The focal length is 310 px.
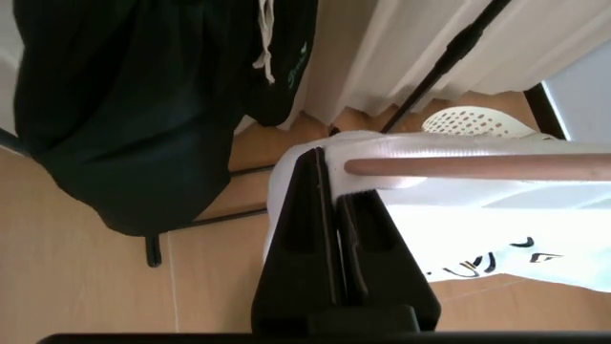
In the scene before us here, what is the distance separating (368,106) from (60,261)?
4.118 feet

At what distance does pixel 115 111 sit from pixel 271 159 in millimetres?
1010

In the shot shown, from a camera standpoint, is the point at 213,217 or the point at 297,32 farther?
the point at 213,217

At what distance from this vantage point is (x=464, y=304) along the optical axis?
113.2 cm

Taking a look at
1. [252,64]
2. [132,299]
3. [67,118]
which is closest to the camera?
[67,118]

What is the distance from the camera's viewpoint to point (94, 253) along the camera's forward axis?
1.08 m

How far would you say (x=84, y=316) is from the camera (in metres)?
1.01

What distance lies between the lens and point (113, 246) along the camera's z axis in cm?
109.7

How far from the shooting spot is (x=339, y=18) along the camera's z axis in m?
0.77

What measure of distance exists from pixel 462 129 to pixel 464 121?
6.9 cm

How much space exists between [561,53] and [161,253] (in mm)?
1605

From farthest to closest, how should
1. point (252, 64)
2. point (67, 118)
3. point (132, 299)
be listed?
point (132, 299) > point (252, 64) > point (67, 118)

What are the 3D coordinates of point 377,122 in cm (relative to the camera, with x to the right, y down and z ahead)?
(32.7, -21.0, 133.6)

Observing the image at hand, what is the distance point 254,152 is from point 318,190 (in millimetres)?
1167

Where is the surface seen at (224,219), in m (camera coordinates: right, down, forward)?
(-0.284, 0.176, 1.161)

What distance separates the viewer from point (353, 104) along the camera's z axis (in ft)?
4.09

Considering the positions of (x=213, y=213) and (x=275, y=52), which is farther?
(x=213, y=213)

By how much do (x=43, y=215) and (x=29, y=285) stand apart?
0.23m

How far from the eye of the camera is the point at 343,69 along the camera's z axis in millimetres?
950

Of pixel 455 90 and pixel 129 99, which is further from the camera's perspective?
pixel 455 90

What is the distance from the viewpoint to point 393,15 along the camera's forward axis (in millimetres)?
759

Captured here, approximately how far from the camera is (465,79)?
3.909ft

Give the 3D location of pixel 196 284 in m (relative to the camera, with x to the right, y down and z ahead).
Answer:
(-0.366, 0.392, 1.085)
